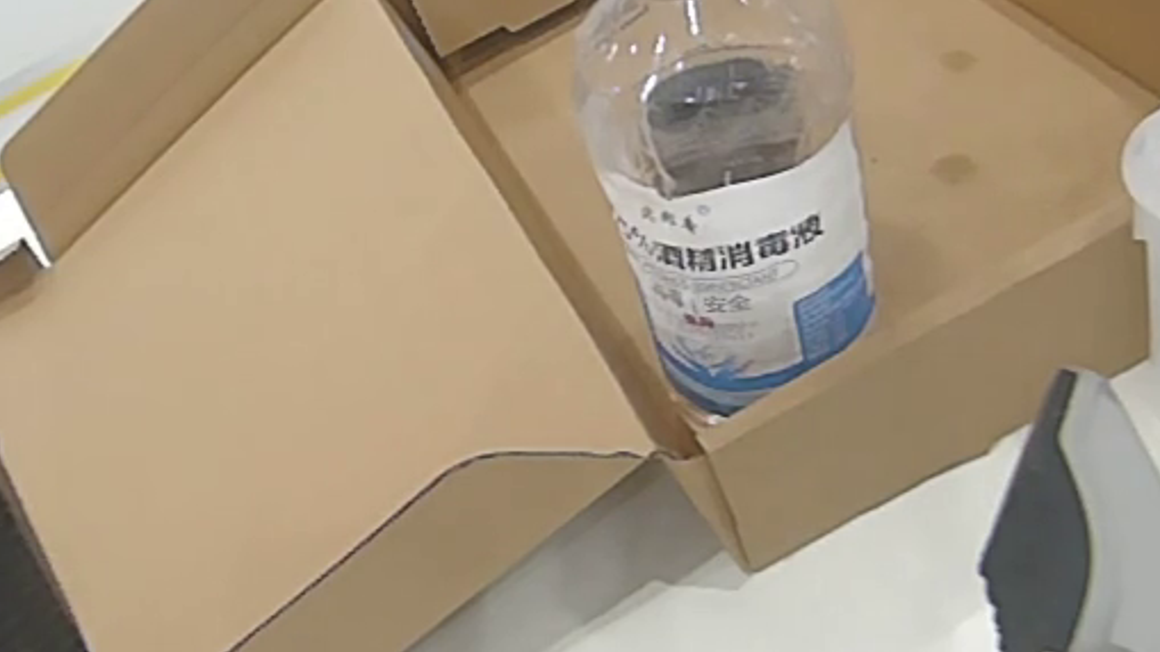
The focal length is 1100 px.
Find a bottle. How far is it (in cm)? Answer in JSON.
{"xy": [707, 71], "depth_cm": 23.5}
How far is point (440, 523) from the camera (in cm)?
25.9
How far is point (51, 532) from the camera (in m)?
0.395
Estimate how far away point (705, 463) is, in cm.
27.1
